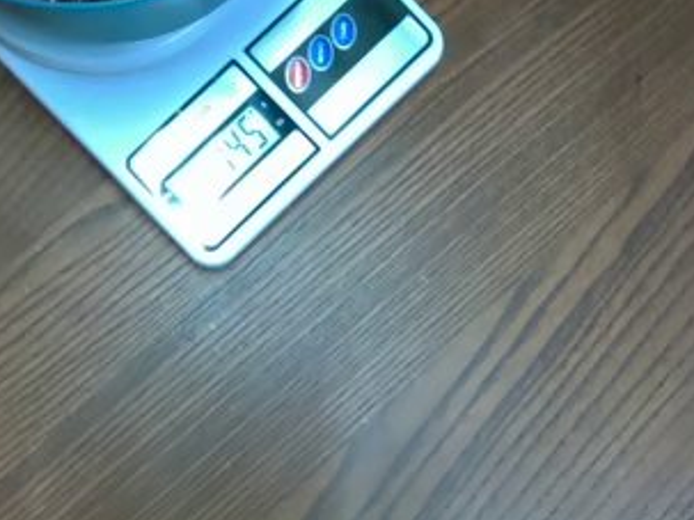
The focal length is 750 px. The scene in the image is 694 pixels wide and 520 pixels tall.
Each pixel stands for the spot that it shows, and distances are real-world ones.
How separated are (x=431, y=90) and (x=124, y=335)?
182 millimetres

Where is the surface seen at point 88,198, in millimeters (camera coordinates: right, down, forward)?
(-120, -29, 336)

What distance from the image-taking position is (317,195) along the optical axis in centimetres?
34.7

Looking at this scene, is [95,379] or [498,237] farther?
[498,237]

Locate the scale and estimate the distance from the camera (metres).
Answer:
(372, 46), 0.345 metres

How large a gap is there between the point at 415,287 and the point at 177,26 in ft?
0.496

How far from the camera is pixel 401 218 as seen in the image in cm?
34.9

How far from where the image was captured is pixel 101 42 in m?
0.282

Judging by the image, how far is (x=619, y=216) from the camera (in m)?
0.360

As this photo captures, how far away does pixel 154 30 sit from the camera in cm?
28.4

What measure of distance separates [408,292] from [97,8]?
0.177 metres

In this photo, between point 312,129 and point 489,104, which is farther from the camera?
point 489,104

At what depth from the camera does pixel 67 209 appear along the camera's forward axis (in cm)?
33.4

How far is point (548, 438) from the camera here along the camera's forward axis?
33.7cm

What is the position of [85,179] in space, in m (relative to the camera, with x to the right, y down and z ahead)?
(-0.122, -0.038, 0.337)

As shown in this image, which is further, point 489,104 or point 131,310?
point 489,104

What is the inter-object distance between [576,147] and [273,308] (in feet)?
0.519

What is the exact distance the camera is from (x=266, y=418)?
0.326 meters
